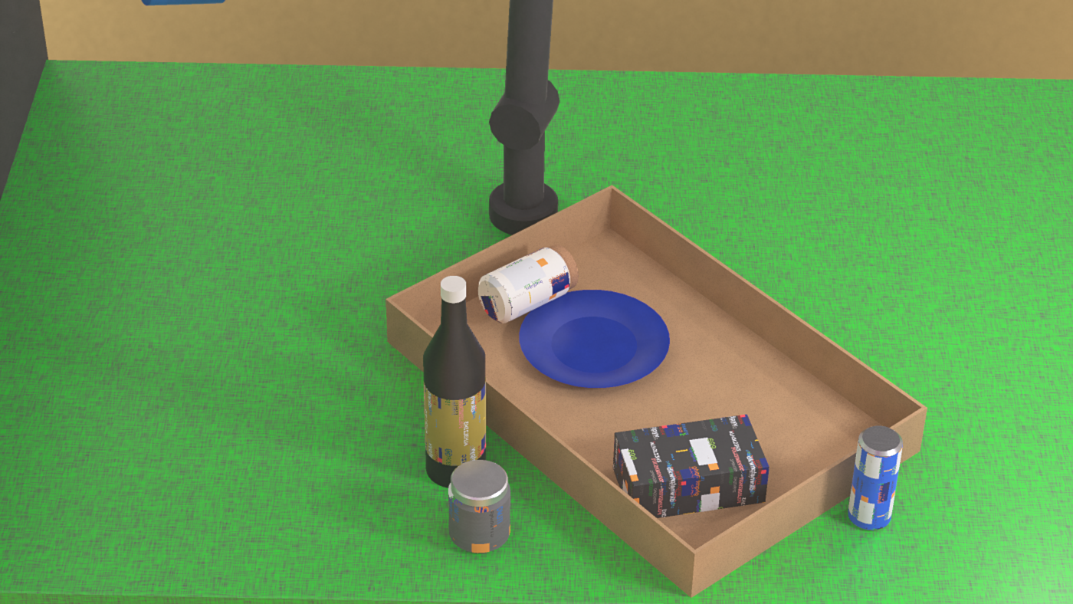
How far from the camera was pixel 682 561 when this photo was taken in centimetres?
265.9

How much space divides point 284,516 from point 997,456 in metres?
0.907

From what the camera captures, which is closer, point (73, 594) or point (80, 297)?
point (73, 594)

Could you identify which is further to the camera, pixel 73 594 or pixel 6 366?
pixel 6 366

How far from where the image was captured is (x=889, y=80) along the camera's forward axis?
3.522 metres

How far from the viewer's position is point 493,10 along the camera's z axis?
515.7cm

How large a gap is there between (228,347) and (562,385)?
0.453 m

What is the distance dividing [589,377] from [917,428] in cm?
43.2

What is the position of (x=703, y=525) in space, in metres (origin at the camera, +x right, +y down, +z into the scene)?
(0.205, 0.275, 2.766)

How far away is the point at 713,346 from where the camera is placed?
302.4cm

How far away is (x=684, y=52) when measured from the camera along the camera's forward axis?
5.033 m

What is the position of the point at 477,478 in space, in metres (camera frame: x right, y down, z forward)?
(-0.070, 0.212, 2.694)

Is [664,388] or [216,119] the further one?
[216,119]

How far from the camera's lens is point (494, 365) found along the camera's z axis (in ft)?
9.809

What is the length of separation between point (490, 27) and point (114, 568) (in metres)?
2.610

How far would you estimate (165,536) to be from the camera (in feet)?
9.002

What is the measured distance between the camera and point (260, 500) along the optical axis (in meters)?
2.794

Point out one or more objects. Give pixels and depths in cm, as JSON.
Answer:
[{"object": "jar", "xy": [527, 283], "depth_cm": 300.2}, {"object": "can", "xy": [874, 477], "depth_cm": 270.5}]
